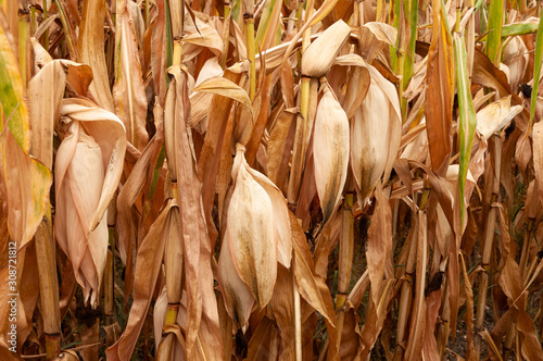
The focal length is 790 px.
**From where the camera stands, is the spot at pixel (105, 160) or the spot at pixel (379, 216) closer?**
the spot at pixel (105, 160)

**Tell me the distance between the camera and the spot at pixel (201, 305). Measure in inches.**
about 40.6 inches

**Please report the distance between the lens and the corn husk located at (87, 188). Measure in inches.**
about 39.3 inches

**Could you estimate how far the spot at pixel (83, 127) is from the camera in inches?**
about 40.1 inches

